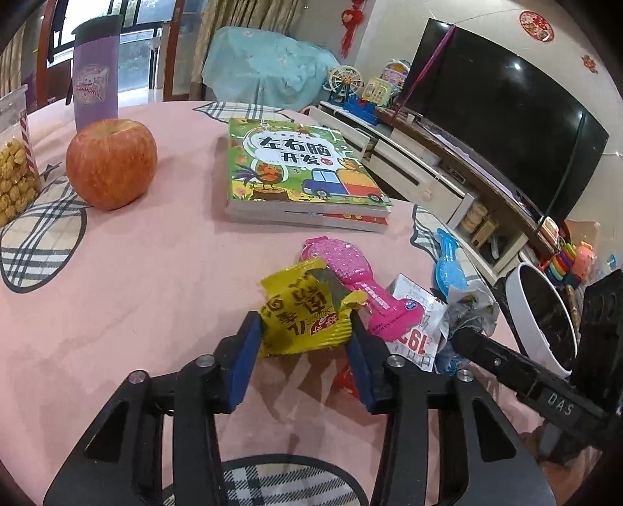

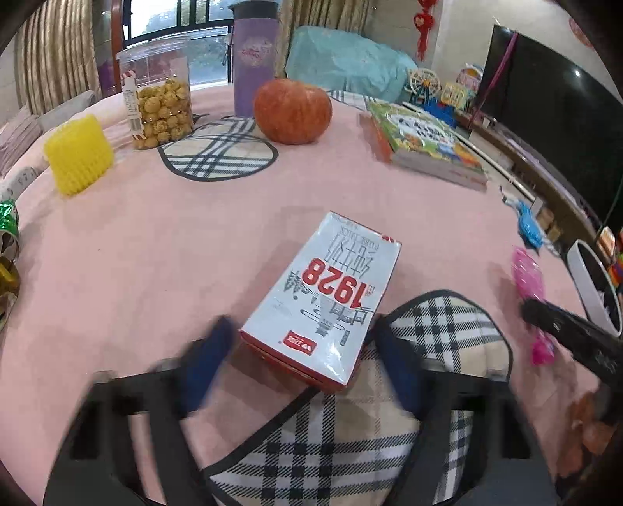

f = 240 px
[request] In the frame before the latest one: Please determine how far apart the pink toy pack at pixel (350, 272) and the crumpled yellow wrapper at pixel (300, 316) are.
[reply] Roughly 56 mm.
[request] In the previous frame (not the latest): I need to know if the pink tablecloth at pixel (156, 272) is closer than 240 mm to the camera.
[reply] Yes.
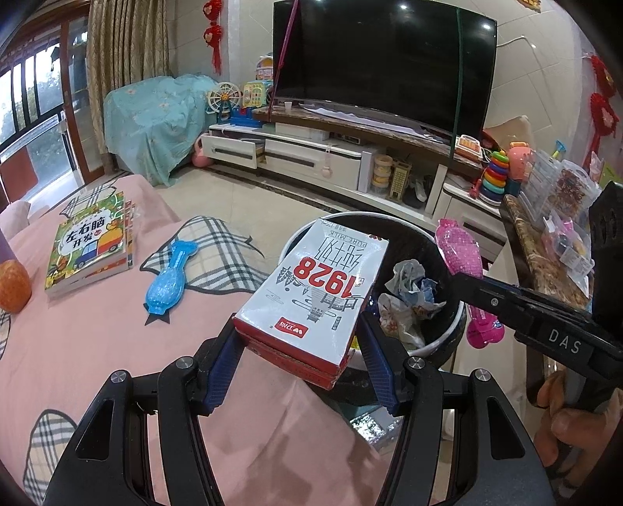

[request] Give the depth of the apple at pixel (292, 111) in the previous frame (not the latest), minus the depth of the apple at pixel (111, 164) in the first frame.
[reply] 85 mm.
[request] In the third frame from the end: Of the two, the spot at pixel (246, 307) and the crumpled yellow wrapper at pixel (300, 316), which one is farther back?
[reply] The spot at pixel (246, 307).
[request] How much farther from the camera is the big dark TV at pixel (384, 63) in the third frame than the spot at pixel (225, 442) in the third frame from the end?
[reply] 743 mm.
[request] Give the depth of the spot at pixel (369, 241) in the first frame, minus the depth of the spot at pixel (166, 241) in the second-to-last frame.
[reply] 68 mm.
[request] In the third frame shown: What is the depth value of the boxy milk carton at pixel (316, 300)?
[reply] Roughly 103 mm.
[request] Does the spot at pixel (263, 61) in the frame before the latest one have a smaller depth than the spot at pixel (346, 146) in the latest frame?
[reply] Yes.
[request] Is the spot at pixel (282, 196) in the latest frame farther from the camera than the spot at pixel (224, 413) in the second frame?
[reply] Yes.
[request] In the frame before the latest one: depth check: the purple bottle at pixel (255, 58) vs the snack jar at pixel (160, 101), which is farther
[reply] The purple bottle.
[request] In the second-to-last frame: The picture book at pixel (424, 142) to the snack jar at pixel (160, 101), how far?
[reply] Roughly 341 mm.
